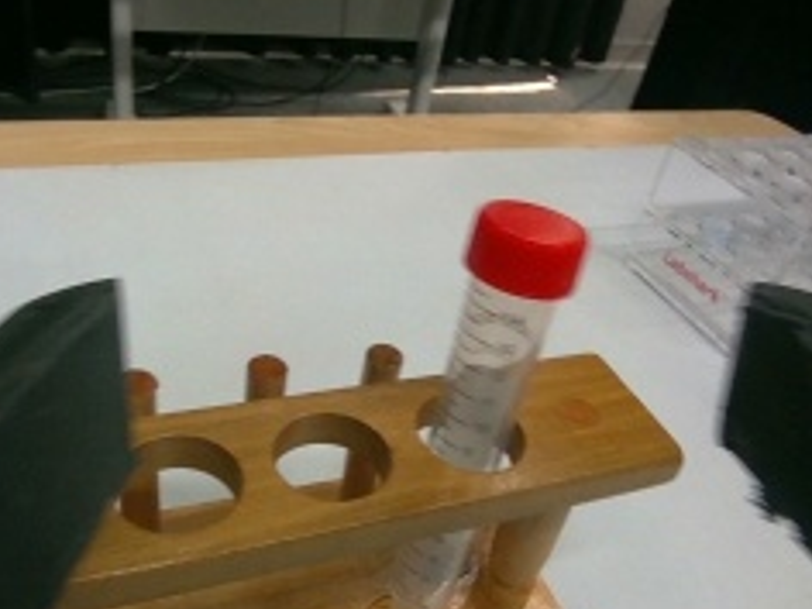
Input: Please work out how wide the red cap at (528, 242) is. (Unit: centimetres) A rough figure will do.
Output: about 2cm
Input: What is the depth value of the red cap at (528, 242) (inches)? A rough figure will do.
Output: about 5in
